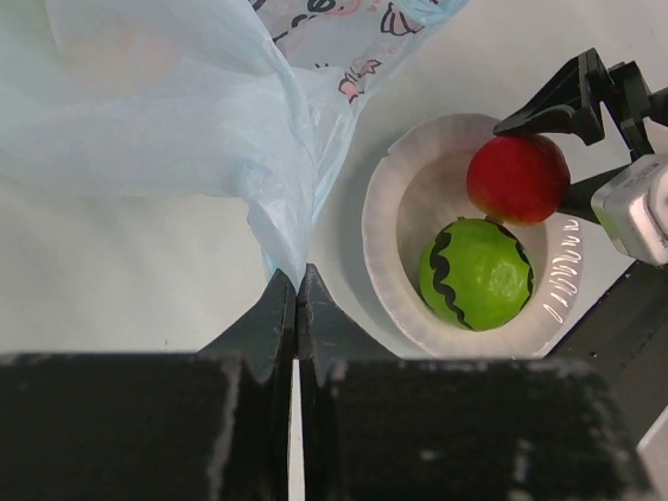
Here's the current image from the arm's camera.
In pixel coordinates where y counts downward from the top row, which of the red fruit at <517, 175> or the green fruit at <476, 270> has the larger y value?
The green fruit

If you crop this photo a little at a time from the bottom edge, which of the green fruit at <476, 270> or the red fruit at <517, 175> gets cut off first?
The green fruit

